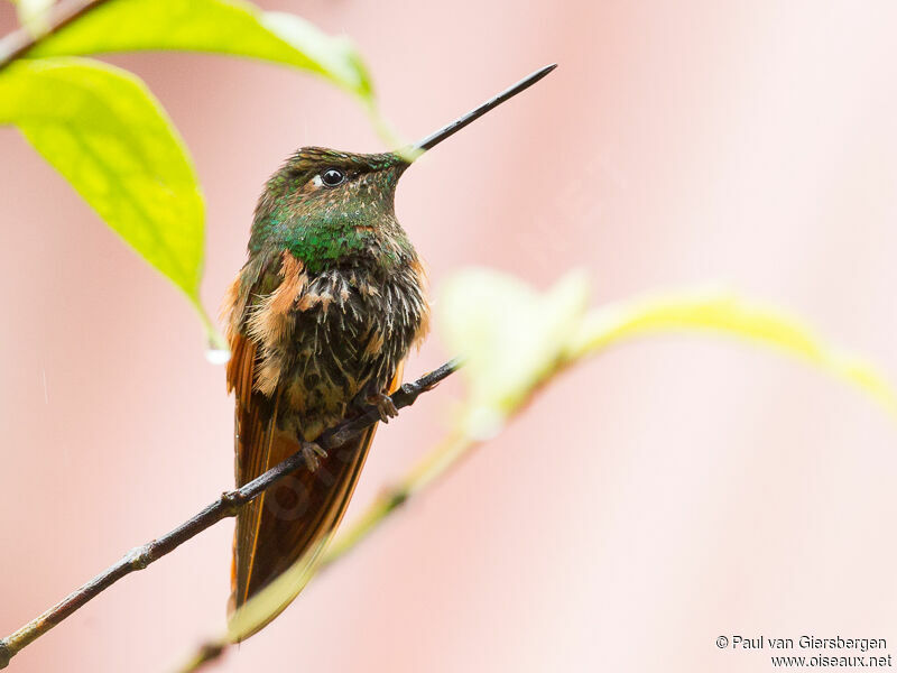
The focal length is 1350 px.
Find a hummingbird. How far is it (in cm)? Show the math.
Location: (322, 339)
Endpoints: (241, 604), (367, 155)
Span in pixels = √((367 - 241)² + (604 - 155)²) = 466 px
Actual span ≈ 8.3 cm
Distance = focal length × actual span / span in pixels = 1350 × 8.3 / 466 = 24.0 cm
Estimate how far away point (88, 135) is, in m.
0.129
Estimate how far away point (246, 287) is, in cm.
24.1
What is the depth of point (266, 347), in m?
0.240
